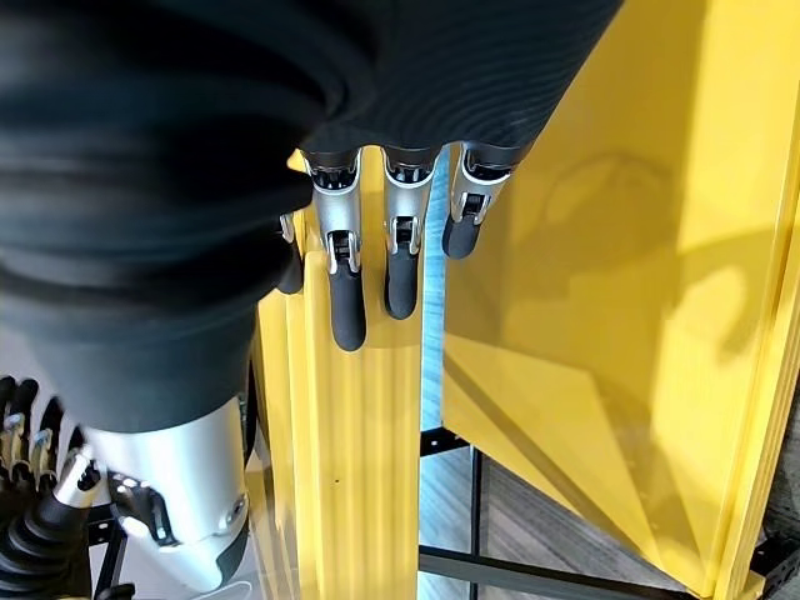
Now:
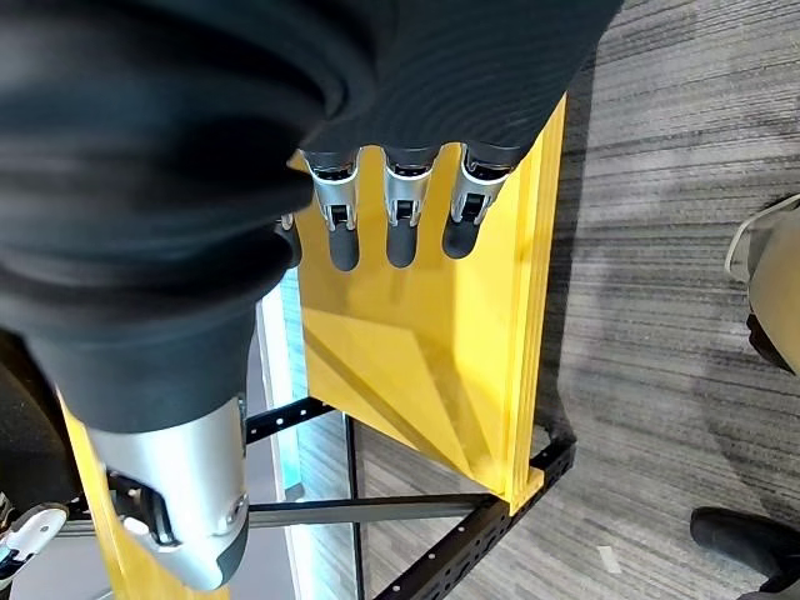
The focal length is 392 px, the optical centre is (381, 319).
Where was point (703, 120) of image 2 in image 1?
out of view
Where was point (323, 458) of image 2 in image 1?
[443, 493]
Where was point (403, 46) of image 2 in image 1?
on the gripper
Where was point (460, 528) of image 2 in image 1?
out of view
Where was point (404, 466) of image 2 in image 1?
[540, 523]
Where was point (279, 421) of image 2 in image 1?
hidden
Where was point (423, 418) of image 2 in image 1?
[594, 479]
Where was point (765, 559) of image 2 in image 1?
out of view
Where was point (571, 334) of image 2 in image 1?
out of view
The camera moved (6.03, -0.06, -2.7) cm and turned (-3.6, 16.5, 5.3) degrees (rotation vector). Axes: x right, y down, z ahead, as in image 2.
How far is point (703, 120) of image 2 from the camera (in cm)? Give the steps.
Same point in image 1: out of view, so can't triangulate
Estimated depth ≈ 43.4 cm
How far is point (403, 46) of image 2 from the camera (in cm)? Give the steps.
Same point in image 1: it moves with the camera, so can't triangulate
Estimated depth ≈ 5.6 cm
